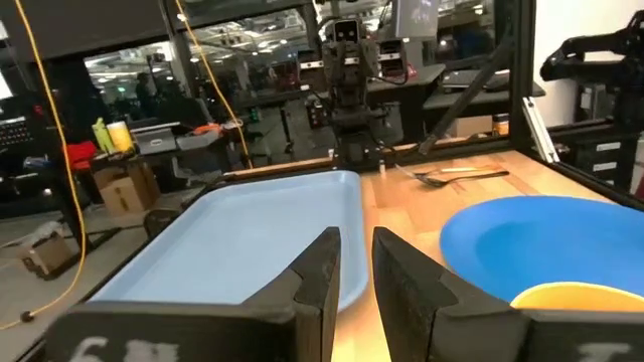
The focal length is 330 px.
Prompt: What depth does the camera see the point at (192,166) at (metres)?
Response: 2.942 metres

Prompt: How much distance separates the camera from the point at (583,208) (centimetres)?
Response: 43.6 centimetres

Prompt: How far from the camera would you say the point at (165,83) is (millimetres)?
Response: 3327 millimetres

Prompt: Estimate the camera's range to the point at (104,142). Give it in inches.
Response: 86.2 inches

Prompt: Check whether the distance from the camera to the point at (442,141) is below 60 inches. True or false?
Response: true

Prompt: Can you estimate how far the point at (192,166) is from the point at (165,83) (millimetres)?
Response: 1049 millimetres

